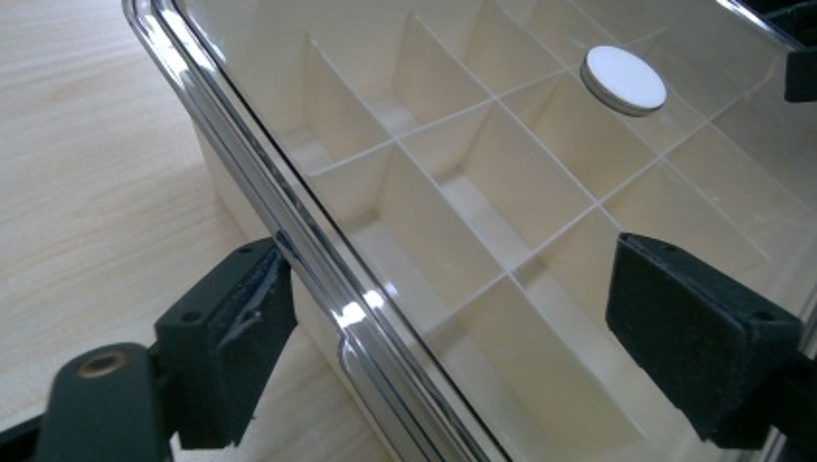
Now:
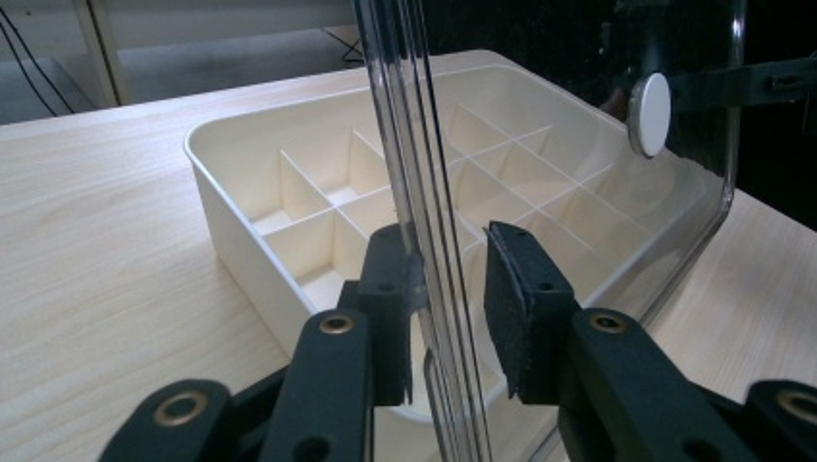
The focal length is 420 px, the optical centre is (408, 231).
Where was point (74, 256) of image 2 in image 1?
[1, 183]
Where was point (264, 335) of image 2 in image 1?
hidden
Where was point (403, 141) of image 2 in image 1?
moved
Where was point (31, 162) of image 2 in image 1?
out of view
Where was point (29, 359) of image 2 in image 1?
out of view
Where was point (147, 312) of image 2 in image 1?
[119, 277]
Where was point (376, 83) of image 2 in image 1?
moved
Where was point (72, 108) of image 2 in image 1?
out of view
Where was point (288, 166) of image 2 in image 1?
[320, 64]
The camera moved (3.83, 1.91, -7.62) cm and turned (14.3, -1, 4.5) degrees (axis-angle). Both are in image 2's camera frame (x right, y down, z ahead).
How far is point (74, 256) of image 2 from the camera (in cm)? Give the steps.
In image 1: (1, 183)
Lens distortion: small
With the camera's turn undone = (1, 183) rotated by (-14.3, 1, -4.5) degrees = (12, 320)
Disparity in y = 320 - 256 = 64 px
Pixels from centre = 320 - 231 = 89 px
Depth = (focal length × move down - pixels from centre × move ahead) / disparity = (420 × 1.91 - 89 × (-7.62)) / 64 = (802.2 - (-678.18)) / 64 = 1480.38 / 64 = 23.1 cm
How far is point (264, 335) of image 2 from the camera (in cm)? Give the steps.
In image 1: hidden, so can't triangulate
Depth ≈ 22.5 cm
